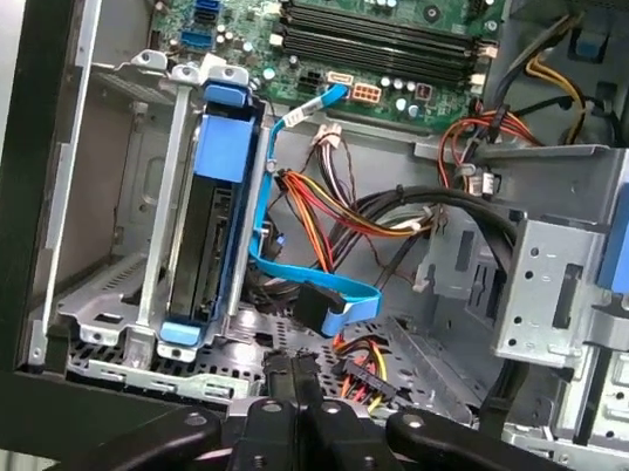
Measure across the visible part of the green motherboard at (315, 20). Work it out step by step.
True span ≈ 24.8 cm
Endpoints: (154, 20), (499, 20)
Span in pixels = 499 − 154 = 345 px
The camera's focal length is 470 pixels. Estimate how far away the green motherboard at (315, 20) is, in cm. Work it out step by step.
Depth = focal length × true span ÷ span in pixels = 470 × 24.8 ÷ 345 = 33.8 cm
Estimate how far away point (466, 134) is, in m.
0.336
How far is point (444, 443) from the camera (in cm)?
10.1
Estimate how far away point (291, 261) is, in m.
0.356
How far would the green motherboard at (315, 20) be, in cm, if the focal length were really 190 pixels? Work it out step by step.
Depth = focal length × true span ÷ span in pixels = 190 × 24.8 ÷ 345 = 13.7 cm
